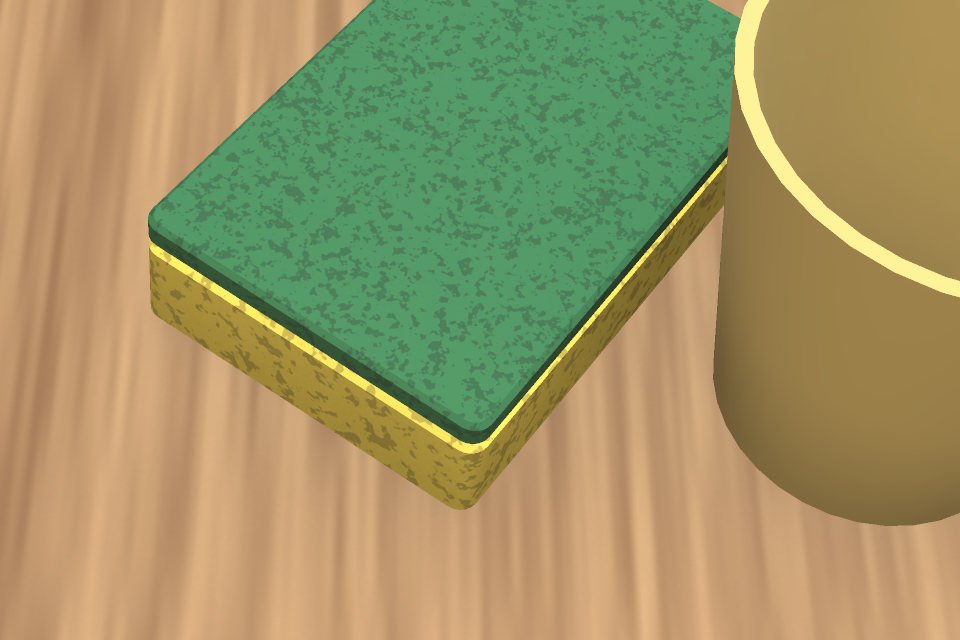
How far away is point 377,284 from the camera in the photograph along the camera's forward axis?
37.3cm

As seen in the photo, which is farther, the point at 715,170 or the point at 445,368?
the point at 715,170

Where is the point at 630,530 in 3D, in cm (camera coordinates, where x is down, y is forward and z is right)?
(3.7, 38.3, 2.6)

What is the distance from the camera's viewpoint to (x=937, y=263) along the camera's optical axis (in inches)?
16.31

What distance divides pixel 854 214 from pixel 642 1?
0.058 meters

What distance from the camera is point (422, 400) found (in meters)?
0.361

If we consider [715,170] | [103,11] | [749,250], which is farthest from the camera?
[103,11]

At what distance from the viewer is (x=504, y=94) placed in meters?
0.401

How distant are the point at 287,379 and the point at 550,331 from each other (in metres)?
0.048

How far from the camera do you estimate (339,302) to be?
1.214ft

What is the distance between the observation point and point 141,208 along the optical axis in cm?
41.3

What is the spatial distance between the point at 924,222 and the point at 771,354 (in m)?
0.065

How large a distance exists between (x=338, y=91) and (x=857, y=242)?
117 millimetres

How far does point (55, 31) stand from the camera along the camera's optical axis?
17.20 inches

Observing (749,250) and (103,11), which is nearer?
(749,250)

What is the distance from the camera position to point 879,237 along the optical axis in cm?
41.4

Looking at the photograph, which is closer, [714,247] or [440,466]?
[440,466]

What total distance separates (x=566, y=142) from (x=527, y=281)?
33mm

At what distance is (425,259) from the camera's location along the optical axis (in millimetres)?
377

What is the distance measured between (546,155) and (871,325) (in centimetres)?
8.5

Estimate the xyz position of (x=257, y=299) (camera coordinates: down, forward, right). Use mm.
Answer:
(-3, 371, -38)

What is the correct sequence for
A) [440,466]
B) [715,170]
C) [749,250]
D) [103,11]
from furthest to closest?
[103,11] → [715,170] → [440,466] → [749,250]

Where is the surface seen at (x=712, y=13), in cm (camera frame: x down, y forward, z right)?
(-5.9, 41.9, 4.5)
